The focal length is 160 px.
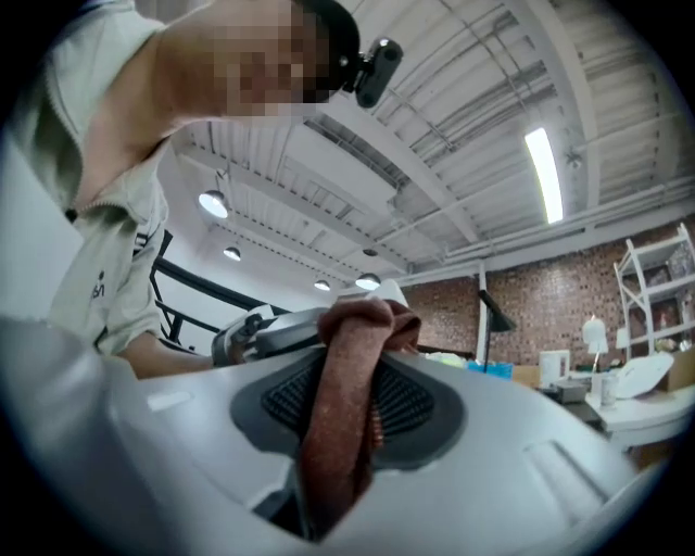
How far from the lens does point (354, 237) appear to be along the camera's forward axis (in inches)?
136.37

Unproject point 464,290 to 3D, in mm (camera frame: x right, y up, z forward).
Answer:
(2203, -363, 2730)

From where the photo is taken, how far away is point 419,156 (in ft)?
5.59

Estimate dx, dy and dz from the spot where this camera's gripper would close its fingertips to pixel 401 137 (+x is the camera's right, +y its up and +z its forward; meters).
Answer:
(0.624, 1.620, 1.443)

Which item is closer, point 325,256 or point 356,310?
point 356,310

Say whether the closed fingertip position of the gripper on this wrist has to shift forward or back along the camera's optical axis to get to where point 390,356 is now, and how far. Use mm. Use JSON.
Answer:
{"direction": "back", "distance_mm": 20}

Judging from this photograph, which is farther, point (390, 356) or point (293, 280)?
point (293, 280)

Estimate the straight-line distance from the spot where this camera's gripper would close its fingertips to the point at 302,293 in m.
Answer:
5.97

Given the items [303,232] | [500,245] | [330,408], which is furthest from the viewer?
[303,232]

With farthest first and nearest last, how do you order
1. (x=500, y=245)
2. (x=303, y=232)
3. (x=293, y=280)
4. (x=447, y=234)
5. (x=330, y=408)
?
(x=293, y=280) → (x=303, y=232) → (x=447, y=234) → (x=500, y=245) → (x=330, y=408)

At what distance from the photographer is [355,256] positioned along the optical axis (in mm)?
4565

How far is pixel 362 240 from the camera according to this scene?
11.674ft

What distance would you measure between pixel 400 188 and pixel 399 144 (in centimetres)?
74.0

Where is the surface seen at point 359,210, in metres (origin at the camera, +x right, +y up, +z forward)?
(0.194, 1.025, 2.635)

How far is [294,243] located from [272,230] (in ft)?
2.51

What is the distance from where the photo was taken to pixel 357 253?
4380 mm

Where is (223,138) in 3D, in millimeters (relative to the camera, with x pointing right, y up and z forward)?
(-2045, 2175, 1828)

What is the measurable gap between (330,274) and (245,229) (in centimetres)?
315.5

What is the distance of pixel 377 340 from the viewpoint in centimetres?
9.0

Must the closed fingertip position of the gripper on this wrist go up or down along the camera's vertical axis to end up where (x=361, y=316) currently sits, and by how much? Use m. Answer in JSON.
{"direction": "up", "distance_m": 0.026}

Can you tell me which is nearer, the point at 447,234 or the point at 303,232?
the point at 447,234

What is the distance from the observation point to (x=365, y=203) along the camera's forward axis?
92.81 inches

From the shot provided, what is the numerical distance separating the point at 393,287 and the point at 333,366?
0.10m

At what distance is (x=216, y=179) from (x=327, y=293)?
16.263ft

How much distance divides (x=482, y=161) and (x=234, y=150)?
145.17 inches

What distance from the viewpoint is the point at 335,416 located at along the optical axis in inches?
2.75

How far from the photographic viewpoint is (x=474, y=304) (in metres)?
2.46
